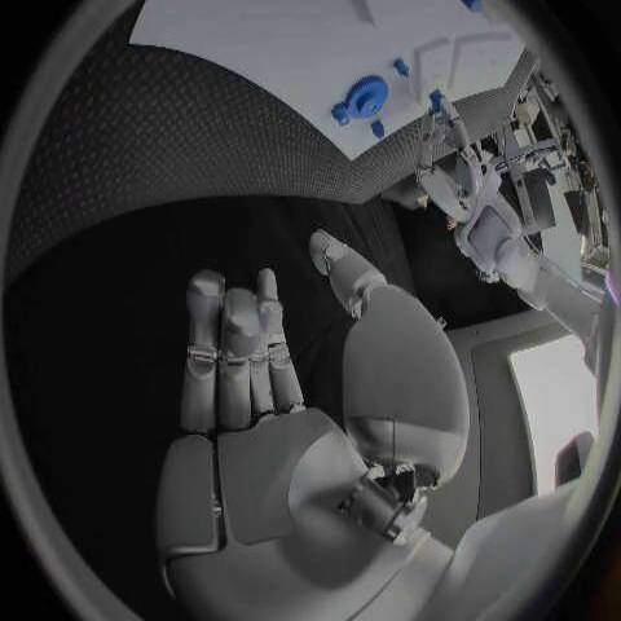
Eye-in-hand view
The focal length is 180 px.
d(the surface at (236, 120), the surface at (371, 186)) ... 56.3 cm.
3D distance between the surface at (439, 276) and the surface at (321, 114) ... 328.3 cm.
the surface at (236, 120) z-depth ... 13.8 cm.
the surface at (352, 158) to the surface at (185, 172) straight line ... 32.6 cm.
farther target (the surface at (371, 186), the surface at (321, 114)) ... The surface at (371, 186).
